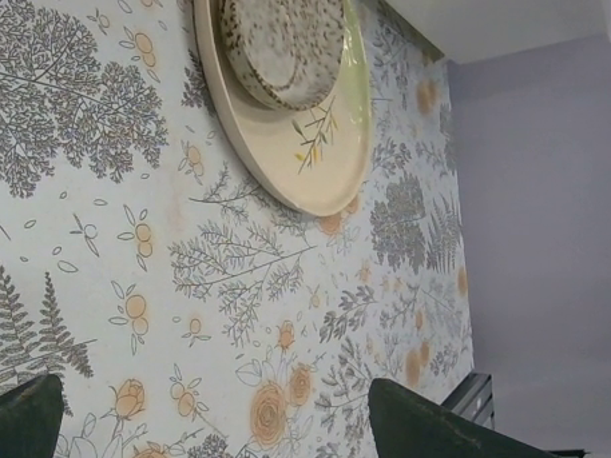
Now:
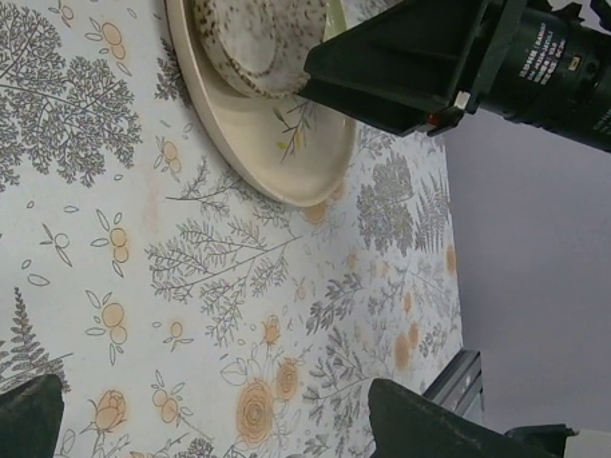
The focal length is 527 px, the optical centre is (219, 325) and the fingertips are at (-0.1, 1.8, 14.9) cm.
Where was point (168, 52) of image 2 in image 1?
[195, 63]
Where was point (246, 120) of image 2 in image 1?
[266, 131]
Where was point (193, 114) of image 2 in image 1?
[216, 122]
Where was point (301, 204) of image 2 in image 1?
[317, 214]
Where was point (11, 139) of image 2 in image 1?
[48, 133]
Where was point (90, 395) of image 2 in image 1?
[111, 382]
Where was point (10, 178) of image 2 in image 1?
[45, 169]
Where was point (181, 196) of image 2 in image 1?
[203, 199]
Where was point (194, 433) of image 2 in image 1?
[209, 429]
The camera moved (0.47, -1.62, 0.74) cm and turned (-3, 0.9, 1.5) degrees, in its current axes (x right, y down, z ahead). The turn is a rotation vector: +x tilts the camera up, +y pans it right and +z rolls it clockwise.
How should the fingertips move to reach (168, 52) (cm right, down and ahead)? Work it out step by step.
Match in image 1: (195, 63)
Lens distortion: small
Corrected for the turn = (195, 63) rotated by (3, -0.9, -1.5) degrees = (178, 28)
Shift in y = 28 − 52 = -24 px
Pixels from centre = 28 − 325 = -297 px
Depth = (focal length × move down − pixels from centre × move ahead) / shift = (527 × (-1.62) − (-297) × 0.74) / (-24) = (-853.74 − (-219.78)) / (-24) = -633.96 / (-24) = 26.4 cm
Right of the camera ≈ -2.6 cm
Down from the camera ≈ -13.9 cm
From the fingertips = (right, down, depth) − fingertips = (-2.6, -13.9, 26.4) − (-0.1, 1.8, 14.9) = (-2.5, -15.7, 11.5) cm
Would closing now pinch that exact spot? no
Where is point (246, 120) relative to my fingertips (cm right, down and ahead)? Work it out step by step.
Match in image 1: (266, 131)
Lens distortion: small
Corrected for the turn = (266, 131) rotated by (3, -0.9, -1.5) degrees = (253, 98)
Shift in y = 98 − 120 = -22 px
Pixels from centre = 98 − 325 = -227 px
Depth = (focal length × move down − pixels from centre × move ahead) / shift = (527 × (-1.62) − (-227) × 0.74) / (-22) = (-853.74 − (-167.98)) / (-22) = -685.76 / (-22) = 31.2 cm
Right of the camera = (x − centre x) × depth / focal length = (246 − 219) × 31.2 / 527 = 1.6 cm
Down from the camera = (y − centre y) × depth / focal length = (120 − 325) × 31.2 / 527 = -12.1 cm
From the fingertips = (right, down, depth) − fingertips = (1.6, -12.1, 31.2) − (-0.1, 1.8, 14.9) = (1.7, -13.9, 16.3) cm
Would closing now pinch that exact spot? no
